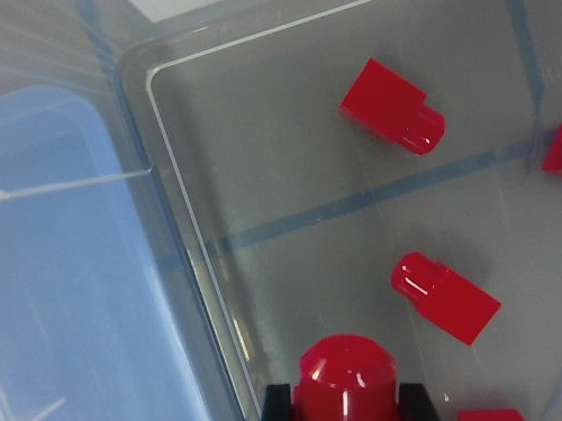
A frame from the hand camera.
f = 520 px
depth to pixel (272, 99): 318 mm.
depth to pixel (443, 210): 316 mm.
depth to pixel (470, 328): 286 mm.
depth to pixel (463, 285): 285 mm.
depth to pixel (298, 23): 312 mm.
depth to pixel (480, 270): 317 mm.
